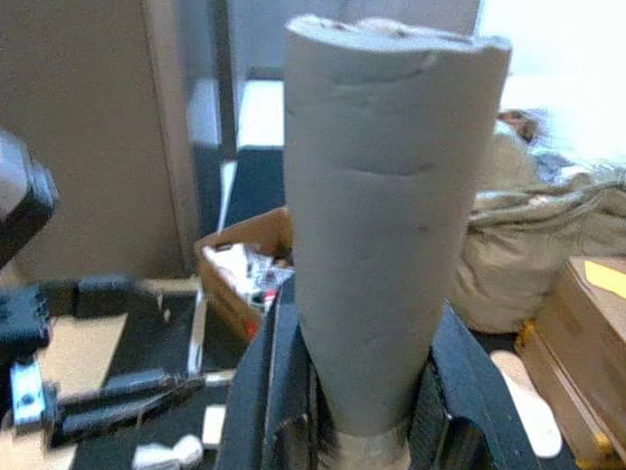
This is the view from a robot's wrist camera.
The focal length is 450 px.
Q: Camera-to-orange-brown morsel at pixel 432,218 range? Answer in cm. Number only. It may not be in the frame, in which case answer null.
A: null
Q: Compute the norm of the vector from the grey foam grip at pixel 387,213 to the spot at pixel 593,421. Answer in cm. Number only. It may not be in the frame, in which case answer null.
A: 105.1
